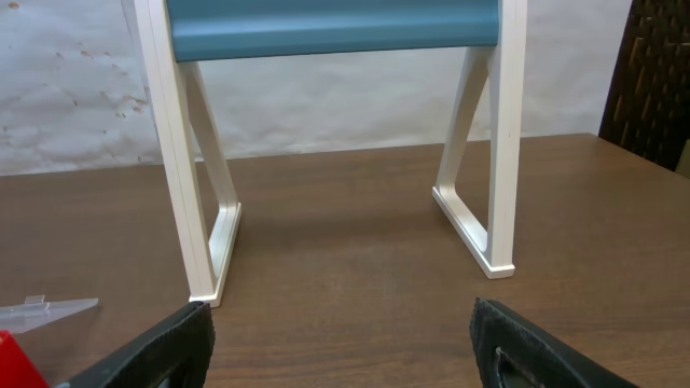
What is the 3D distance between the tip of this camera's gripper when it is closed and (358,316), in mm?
233

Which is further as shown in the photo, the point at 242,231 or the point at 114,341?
the point at 242,231

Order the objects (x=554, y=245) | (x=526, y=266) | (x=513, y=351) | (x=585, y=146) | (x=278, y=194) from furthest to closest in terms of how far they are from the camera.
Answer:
(x=585, y=146)
(x=278, y=194)
(x=554, y=245)
(x=526, y=266)
(x=513, y=351)

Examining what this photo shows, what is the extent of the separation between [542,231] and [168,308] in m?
0.414

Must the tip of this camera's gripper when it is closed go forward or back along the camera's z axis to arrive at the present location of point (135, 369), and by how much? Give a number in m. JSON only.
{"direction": "back", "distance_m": 0.032}

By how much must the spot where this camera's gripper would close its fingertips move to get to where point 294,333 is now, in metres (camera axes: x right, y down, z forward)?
(-0.042, 0.083, 0.207)

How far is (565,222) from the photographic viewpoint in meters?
0.429

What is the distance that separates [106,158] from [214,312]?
431 millimetres

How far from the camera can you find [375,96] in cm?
60.9

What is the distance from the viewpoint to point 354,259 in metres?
0.385

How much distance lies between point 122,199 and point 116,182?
6.7 cm

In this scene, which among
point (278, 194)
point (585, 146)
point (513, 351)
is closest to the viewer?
point (513, 351)

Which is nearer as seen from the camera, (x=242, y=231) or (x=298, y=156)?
(x=242, y=231)

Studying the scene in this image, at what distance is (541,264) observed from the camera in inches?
14.44

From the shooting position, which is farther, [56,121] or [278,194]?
[56,121]

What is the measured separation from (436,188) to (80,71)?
56.2cm

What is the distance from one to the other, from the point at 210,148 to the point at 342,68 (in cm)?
28.8

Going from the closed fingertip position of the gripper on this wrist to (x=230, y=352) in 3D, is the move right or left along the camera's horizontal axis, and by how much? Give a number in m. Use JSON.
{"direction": "left", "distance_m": 0.093}

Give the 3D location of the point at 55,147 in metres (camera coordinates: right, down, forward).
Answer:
(-0.478, -0.083, 0.584)

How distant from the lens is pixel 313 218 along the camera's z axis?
1.498 ft

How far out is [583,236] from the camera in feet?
1.322

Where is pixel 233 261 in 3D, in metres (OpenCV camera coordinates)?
(-0.121, 0.072, 0.391)

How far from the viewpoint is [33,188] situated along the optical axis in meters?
0.551

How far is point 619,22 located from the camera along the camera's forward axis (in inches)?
23.69

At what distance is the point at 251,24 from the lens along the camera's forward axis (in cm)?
27.3

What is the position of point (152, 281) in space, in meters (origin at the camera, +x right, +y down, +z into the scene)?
(-0.197, 0.088, 0.364)

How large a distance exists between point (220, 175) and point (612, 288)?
427mm
